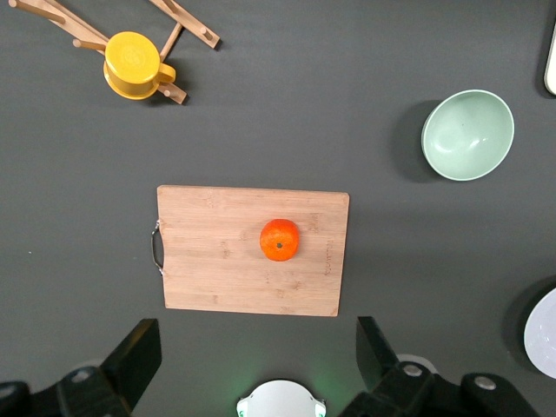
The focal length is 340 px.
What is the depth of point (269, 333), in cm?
66.4
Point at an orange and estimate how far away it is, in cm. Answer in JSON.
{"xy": [279, 241], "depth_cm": 54.2}
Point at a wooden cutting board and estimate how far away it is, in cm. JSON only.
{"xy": [217, 269], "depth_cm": 61.9}
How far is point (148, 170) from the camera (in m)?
0.582
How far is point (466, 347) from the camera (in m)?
0.664
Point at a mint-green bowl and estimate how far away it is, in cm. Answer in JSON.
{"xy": [467, 132], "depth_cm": 54.5}
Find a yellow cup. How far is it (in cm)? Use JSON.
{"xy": [135, 71], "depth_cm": 43.9}
